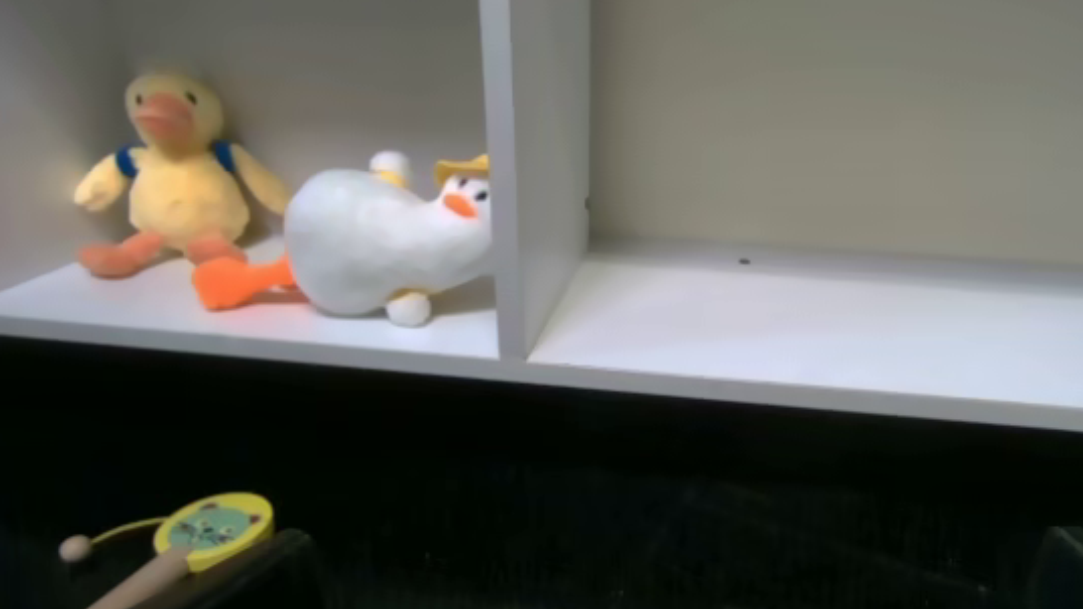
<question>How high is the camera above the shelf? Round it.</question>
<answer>About 6 inches</answer>
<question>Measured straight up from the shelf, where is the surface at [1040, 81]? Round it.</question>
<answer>About 5 inches</answer>
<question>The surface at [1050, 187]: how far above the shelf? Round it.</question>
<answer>About 2 inches</answer>
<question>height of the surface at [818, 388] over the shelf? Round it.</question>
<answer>About 0 inches</answer>
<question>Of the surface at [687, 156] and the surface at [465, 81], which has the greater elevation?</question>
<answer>The surface at [465, 81]</answer>
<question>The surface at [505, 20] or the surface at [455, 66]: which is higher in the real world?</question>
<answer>The surface at [505, 20]</answer>
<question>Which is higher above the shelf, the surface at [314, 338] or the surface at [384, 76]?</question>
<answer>The surface at [384, 76]</answer>
